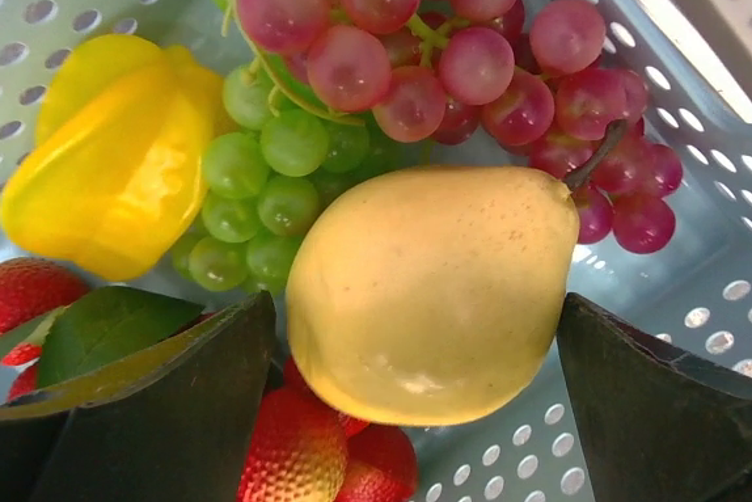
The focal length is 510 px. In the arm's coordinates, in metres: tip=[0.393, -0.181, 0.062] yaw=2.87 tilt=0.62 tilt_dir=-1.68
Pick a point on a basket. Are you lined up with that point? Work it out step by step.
Basket: pixel (738, 291)
Spot straight below the gripper: (412, 299)
Offset right in the picture ≈ 0.101 m
Offset up in the picture ≈ -0.003 m
Picture right, in the arm's axes = (cos(yaw), sin(yaw)) = (cos(2.87), sin(2.87)) = (-0.963, 0.268)
Picture up, in the arm's axes = (-sin(yaw), cos(yaw)) = (-0.268, -0.963)
Move = offset right × picture right + offset up × picture up = 0.101 × (-0.963, 0.268) + (-0.003) × (-0.268, -0.963) = (-0.096, 0.030) m
Goal = tip + move = (0.393, -0.181) + (-0.096, 0.030) = (0.297, -0.151) m
Length of the move = √((-0.096)² + 0.030²) = 0.101 m
Lined up (within 0.02 m)? 0.101 ≥ 0.02, so no
